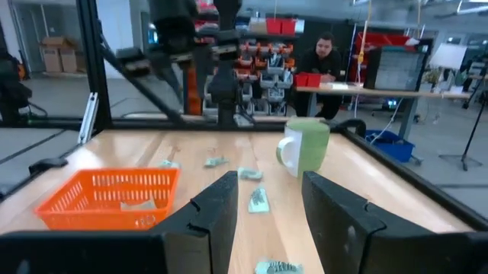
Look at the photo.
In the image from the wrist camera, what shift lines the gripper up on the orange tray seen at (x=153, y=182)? Shift 0.155 metres to the left and 0.143 metres down.
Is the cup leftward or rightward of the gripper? From what I can see, right.
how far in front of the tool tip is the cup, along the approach Roughly 0.329 metres ahead of the tips.
